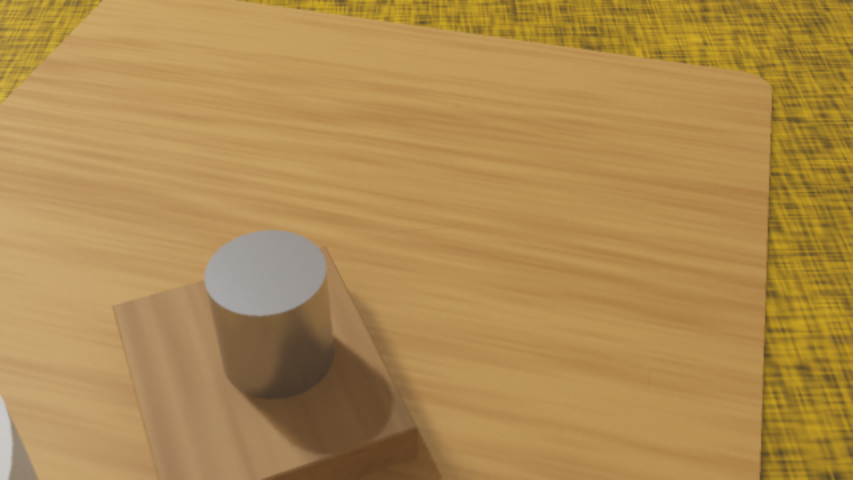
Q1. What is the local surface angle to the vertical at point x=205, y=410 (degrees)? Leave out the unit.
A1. 90

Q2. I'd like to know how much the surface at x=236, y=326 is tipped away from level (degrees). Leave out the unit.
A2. 90

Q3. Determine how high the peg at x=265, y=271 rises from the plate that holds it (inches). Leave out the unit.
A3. 1.2

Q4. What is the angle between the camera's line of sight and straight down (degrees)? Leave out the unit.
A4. 47

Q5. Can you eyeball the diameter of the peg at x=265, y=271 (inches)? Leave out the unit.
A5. 1.2

